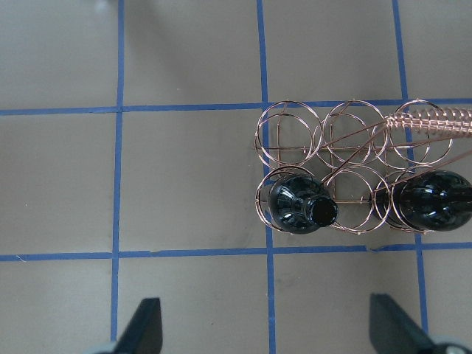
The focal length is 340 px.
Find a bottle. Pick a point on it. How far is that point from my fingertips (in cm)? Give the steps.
Where the fingertips would meet: pixel (262, 300), depth ≈ 16.0 cm
Bottle: pixel (302, 206), depth ≈ 33.1 cm
Forward = object depth − fingertip depth = 33.1 − 16.0 = 17.1 cm
Right of the fingertips ≈ 5.1 cm
Down from the fingertips ≈ -2.9 cm
Total distance = √(forward² + right² + down²) = √(17.1² + 5.1² + (-2.9)²) = 18.1 cm
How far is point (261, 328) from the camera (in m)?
0.531
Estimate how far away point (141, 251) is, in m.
0.545
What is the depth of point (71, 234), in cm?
54.8
